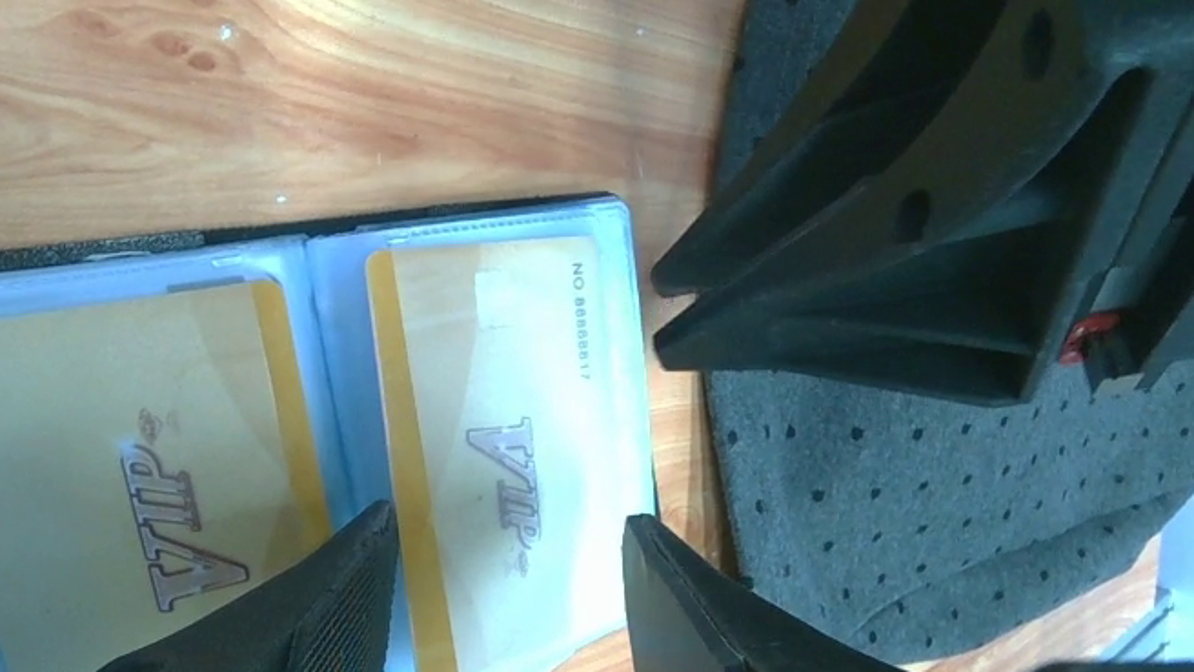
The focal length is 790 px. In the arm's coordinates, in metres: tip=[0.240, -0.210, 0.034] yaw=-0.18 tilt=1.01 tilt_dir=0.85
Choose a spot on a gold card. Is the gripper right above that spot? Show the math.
Gold card: at (117, 410)
Spot straight below the gripper: (487, 517)
Offset right in the picture ~ -0.066 m
Offset up in the picture ~ 0.022 m
Picture right, in the arm's axes = (cos(yaw), sin(yaw)) = (cos(-0.18), sin(-0.18)) = (0.984, -0.179)
Picture up, in the arm's axes = (-sin(yaw), cos(yaw)) = (0.179, 0.984)
Move = offset right * picture right + offset up * picture up = -0.066 * (0.984, -0.179) + 0.022 * (0.179, 0.984) = (-0.061, 0.033) m
Goal = tip + move = (0.240, -0.210) + (-0.061, 0.033) = (0.179, -0.177) m
Distance to move = sqrt((-0.061)**2 + 0.033**2) = 0.069 m
Lined up (within 0.02 m)? 0.069 >= 0.02, so no
